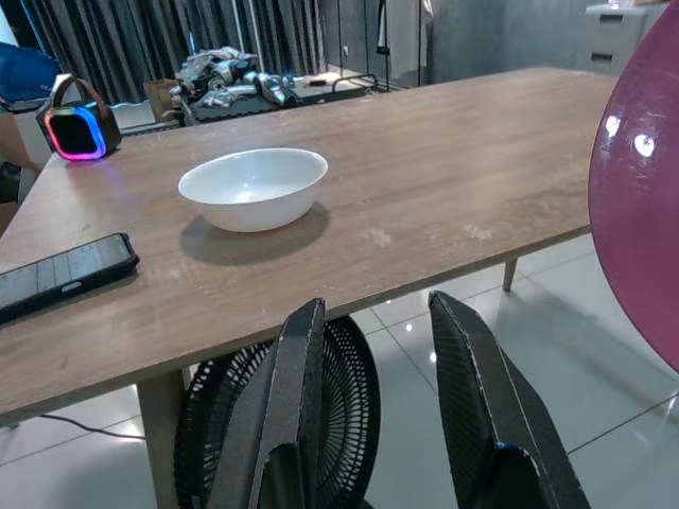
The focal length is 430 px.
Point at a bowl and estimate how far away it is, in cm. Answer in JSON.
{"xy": [251, 186], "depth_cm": 48.6}
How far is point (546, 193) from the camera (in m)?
0.443
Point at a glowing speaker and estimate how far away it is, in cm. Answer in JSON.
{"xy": [77, 130], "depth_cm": 65.8}
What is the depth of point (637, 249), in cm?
20.0
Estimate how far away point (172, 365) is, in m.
0.286
